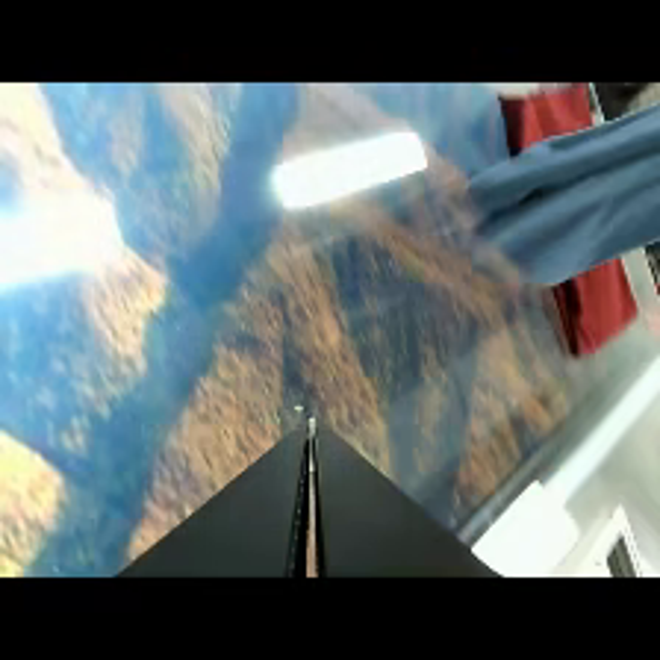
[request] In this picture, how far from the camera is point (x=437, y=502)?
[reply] 66.2 centimetres
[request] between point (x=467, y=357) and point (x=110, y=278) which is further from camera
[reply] point (x=467, y=357)
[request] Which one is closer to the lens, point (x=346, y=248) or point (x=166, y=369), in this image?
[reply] point (x=166, y=369)
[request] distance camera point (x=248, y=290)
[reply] 53.9 centimetres
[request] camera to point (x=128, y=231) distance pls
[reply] 47.5 centimetres
